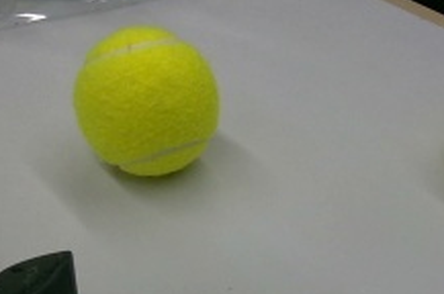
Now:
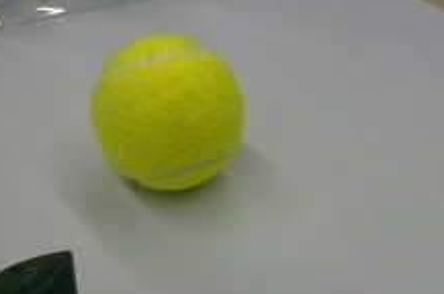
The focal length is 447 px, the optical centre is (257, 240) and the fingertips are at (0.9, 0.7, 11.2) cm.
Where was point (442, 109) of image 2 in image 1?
[410, 101]
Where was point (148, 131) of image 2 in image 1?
[128, 116]
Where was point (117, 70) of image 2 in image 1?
[98, 60]
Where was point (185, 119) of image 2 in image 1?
[162, 104]
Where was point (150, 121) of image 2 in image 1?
[129, 106]
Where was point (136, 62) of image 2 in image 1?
[115, 52]
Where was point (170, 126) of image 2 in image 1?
[148, 110]
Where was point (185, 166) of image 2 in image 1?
[164, 149]
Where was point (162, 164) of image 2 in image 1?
[142, 147]
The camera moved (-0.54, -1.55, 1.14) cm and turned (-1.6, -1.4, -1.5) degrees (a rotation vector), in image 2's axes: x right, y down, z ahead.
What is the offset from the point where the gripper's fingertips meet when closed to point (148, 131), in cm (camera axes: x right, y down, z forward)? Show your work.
Same point in image 1: (128, 116)
Lens distortion: small
With the camera's turn undone = (128, 116) rotated by (1.6, 1.4, 1.5) degrees = (142, 100)
Disparity in y = 100 - 131 = -31 px
Pixels from centre = 100 - 240 = -140 px
Depth = (focal length × move down - pixels from centre × move ahead) / disparity = (447 × (-1.55) - (-140) × 1.14) / (-31) = (-692.85 - (-159.6)) / (-31) = -533.25 / (-31) = 17.2 cm
Right of the camera = (x - centre x) × depth / focal length = (148 - 257) × 17.2 / 447 = -4.2 cm
Down from the camera = (y - centre y) × depth / focal length = (131 - 240) × 17.2 / 447 = -4.2 cm
Offset = (right, down, depth) - fingertips = (-4.2, -4.2, 17.2) - (0.9, 0.7, 11.2) = (-5.1, -4.9, 6.0) cm
Is that point where the fingertips would close? no
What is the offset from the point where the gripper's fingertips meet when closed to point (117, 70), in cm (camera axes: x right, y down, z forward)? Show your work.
Same point in image 1: (98, 60)
Lens distortion: small
With the camera's turn undone = (98, 60) rotated by (1.6, 1.4, 1.5) degrees = (113, 43)
Disparity in y = 43 - 70 = -27 px
Pixels from centre = 43 - 240 = -197 px
Depth = (focal length × move down - pixels from centre × move ahead) / disparity = (447 × (-1.55) - (-197) × 1.14) / (-27) = (-692.85 - (-224.58)) / (-27) = -468.27 / (-27) = 17.3 cm
Right of the camera = (x - centre x) × depth / focal length = (117 - 257) × 17.3 / 447 = -5.4 cm
Down from the camera = (y - centre y) × depth / focal length = (70 - 240) × 17.3 / 447 = -6.6 cm
Offset = (right, down, depth) - fingertips = (-5.4, -6.6, 17.3) - (0.9, 0.7, 11.2) = (-6.3, -7.3, 6.1) cm
Is that point where the fingertips would close? no
